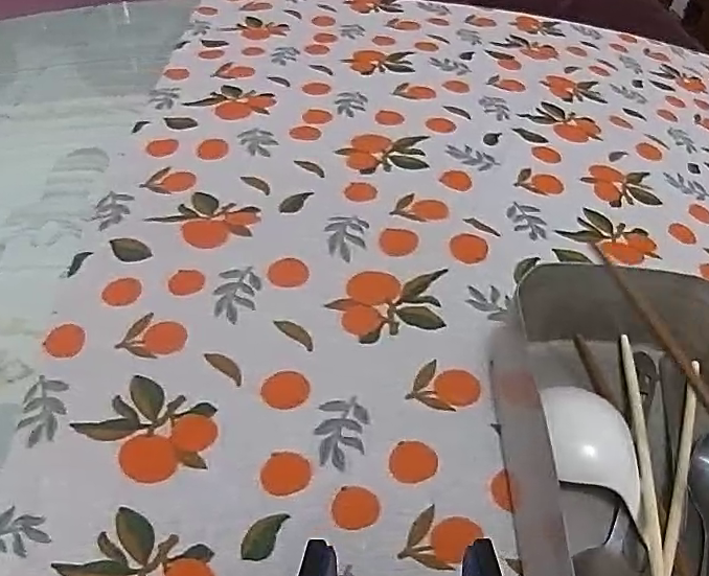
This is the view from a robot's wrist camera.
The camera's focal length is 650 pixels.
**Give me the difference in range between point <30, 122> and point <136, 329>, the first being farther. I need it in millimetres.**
About 143 millimeters.

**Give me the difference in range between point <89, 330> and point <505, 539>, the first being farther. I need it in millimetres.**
About 64 millimeters.

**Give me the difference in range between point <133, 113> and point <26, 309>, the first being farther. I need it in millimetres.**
About 132 millimeters.

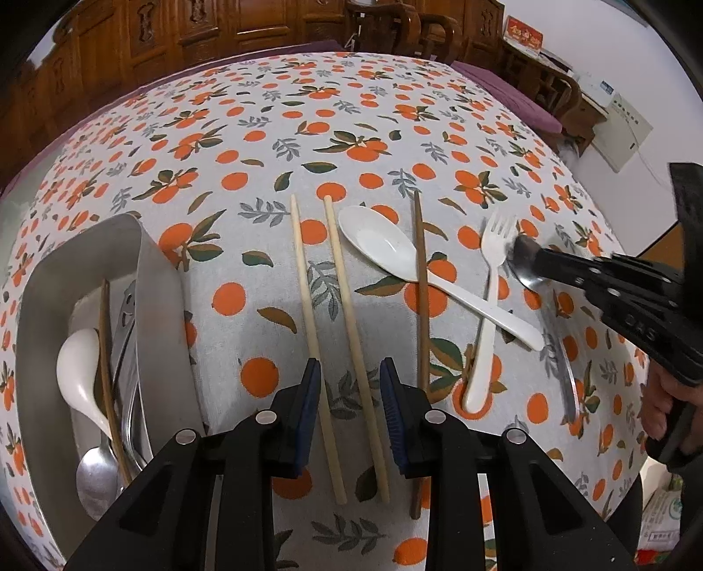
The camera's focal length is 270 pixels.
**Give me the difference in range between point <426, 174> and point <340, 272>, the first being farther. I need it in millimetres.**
About 51 millimeters.

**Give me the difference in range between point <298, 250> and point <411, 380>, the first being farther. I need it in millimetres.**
About 24 millimeters.

